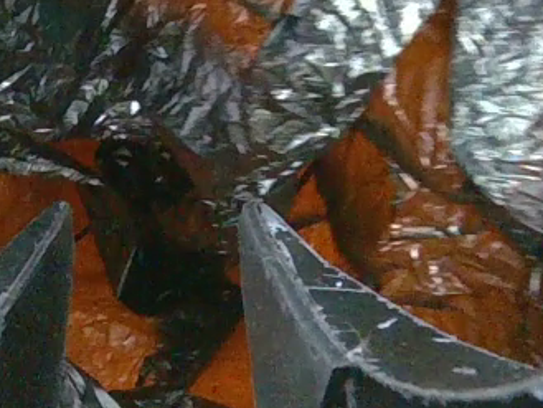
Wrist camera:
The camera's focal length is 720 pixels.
Measured from the camera, pixel (149,81) is 16 cm away.
Between pixel (96,58) and pixel (426,169), the object deeper in the scene is pixel (426,169).
The distance between the lens and pixel (118,283) is 29 cm.
The distance from the camera to pixel (243,179) is 16 cm.
In camera coordinates, pixel (45,253) has a depth of 11 cm.
